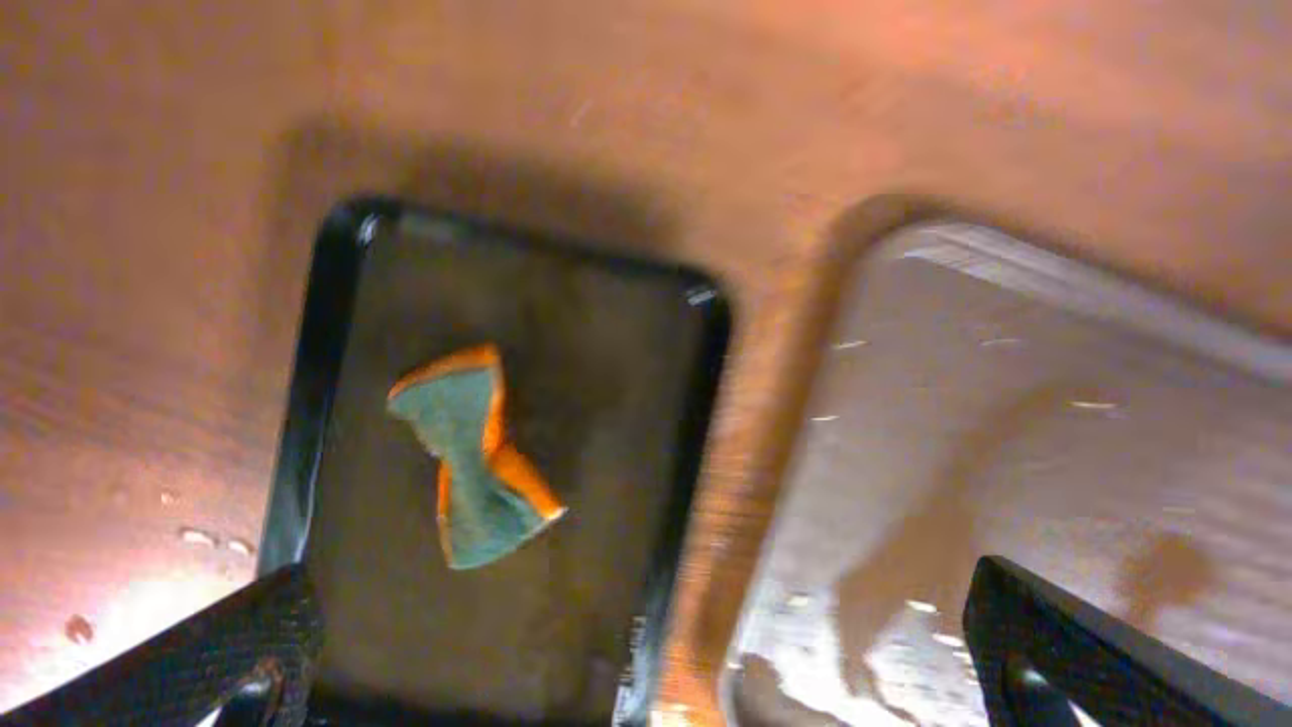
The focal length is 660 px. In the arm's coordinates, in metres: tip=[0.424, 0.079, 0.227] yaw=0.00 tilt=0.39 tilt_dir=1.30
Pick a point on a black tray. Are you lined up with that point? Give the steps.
Black tray: pixel (586, 364)
Spot straight below the gripper: (593, 394)
Gap right in the image ~ -0.004 m
Gap up in the image ~ 0.016 m
Image right, in the arm's axes = (cos(yaw), sin(yaw)) = (cos(0.00), sin(0.00)) = (1.000, 0.000)
Image up, in the arm's axes = (-sin(yaw), cos(yaw)) = (0.000, 1.000)
Move = gap right * image right + gap up * image up = -0.004 * (1.000, 0.000) + 0.016 * (0.000, 1.000) = (-0.004, 0.016) m
New position = tip + move = (0.424, 0.079) + (-0.004, 0.016) = (0.420, 0.095) m
Distance to move = sqrt((-0.004)**2 + 0.016**2) = 0.016 m
Lined up (within 0.02 m)? 0.016 < 0.02, so yes
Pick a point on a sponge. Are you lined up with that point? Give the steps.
Sponge: pixel (475, 485)
Spot straight below the gripper: (593, 394)
Gap right in the image ~ -0.055 m
Gap up in the image ~ -0.038 m
Image right, in the arm's axes = (cos(yaw), sin(yaw)) = (cos(0.00), sin(0.00)) = (1.000, 0.000)
Image up, in the arm's axes = (-sin(yaw), cos(yaw)) = (0.000, 1.000)
Move = gap right * image right + gap up * image up = -0.055 * (1.000, 0.000) + (-0.038) * (0.000, 1.000) = (-0.055, -0.038) m
New position = tip + move = (0.424, 0.079) + (-0.055, -0.038) = (0.369, 0.041) m
Distance to move = sqrt((-0.055)**2 + (-0.038)**2) = 0.067 m
Lined up (within 0.02 m)? 0.067 >= 0.02, so no
